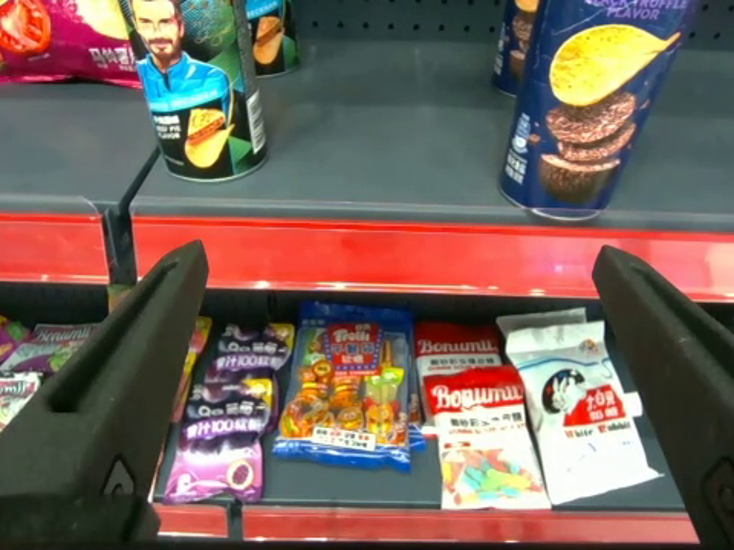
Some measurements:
### farther from camera: pixel (x=144, y=101) or the snack bags at (x=367, y=405)? Reply in plain English.
Of pixel (x=144, y=101) and the snack bags at (x=367, y=405), the camera is farther from the snack bags at (x=367, y=405).

### Tell me how far into the scene pixel (x=456, y=417) sits, measured from the camera. Reply in plain English.
Looking through the camera, pixel (x=456, y=417) is about 607 mm away.

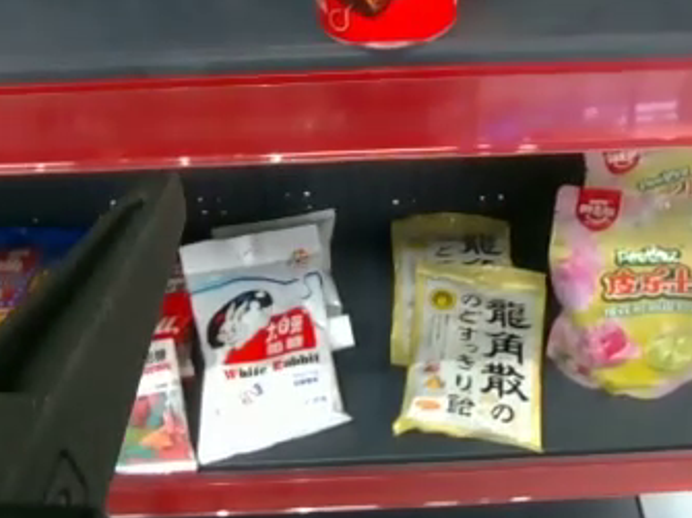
### farther from camera: pixel (x=612, y=393) or pixel (x=58, y=467)? Reply in plain English.
Of pixel (x=612, y=393) and pixel (x=58, y=467), the camera is farther from pixel (x=612, y=393).

### Tell me how far into the scene pixel (x=215, y=250) sits, measured from the camera. Reply in plain English.
Looking through the camera, pixel (x=215, y=250) is about 697 mm away.

